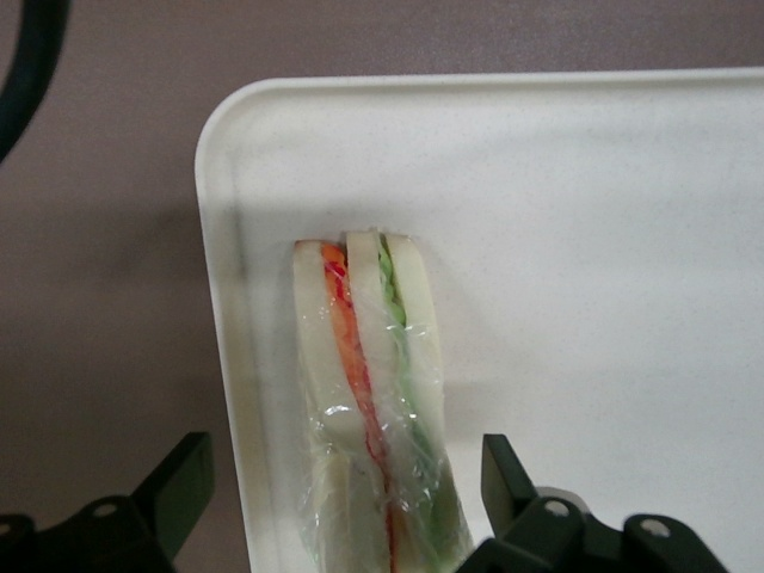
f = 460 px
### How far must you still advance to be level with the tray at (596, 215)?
35 millimeters.

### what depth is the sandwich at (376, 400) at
152 millimeters.

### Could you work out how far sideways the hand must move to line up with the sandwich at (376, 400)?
Right: 9 millimeters.

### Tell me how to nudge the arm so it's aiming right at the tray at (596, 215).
Right: 97 millimeters and up: 79 millimeters.

